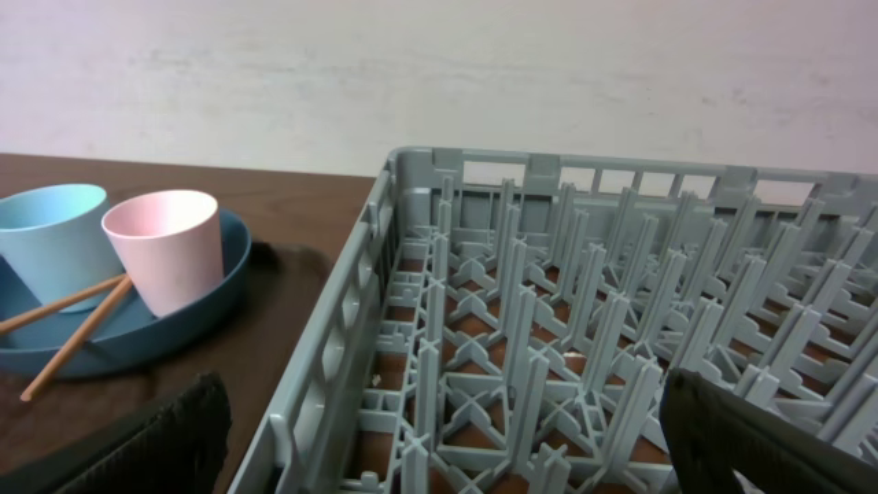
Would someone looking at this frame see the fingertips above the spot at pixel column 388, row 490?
yes
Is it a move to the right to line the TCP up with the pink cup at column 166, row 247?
no
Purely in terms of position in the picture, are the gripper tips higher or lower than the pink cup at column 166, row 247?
lower
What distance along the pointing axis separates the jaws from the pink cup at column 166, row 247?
~19.5cm
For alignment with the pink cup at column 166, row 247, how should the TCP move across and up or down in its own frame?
18.0cm to the left / 5.3cm down
